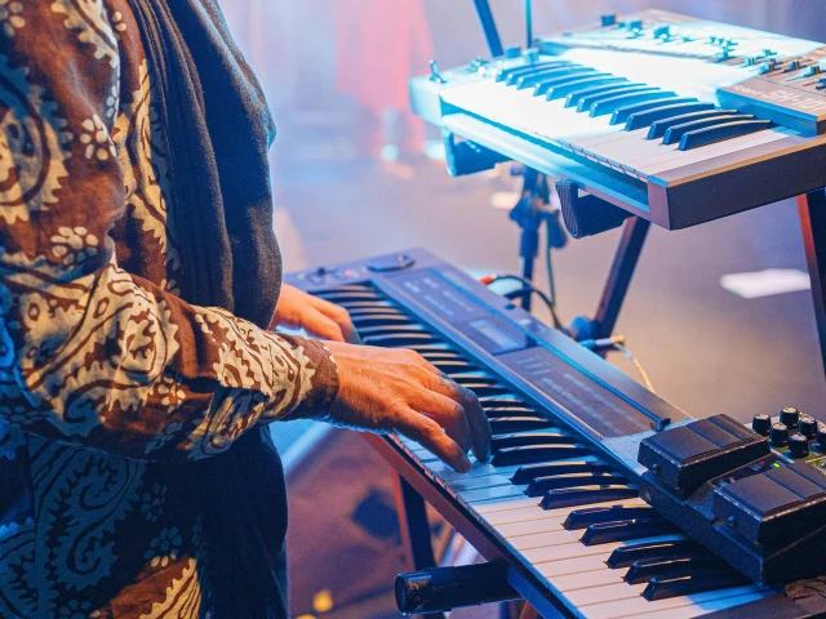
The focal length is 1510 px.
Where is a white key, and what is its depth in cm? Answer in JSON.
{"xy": [585, 550], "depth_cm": 114.9}
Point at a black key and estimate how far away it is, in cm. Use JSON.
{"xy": [692, 583], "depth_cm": 110.2}
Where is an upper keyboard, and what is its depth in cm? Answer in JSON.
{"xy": [695, 114], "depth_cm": 128.5}
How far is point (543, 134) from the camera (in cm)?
134.4
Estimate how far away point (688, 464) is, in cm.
115.0
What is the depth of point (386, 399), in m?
1.19
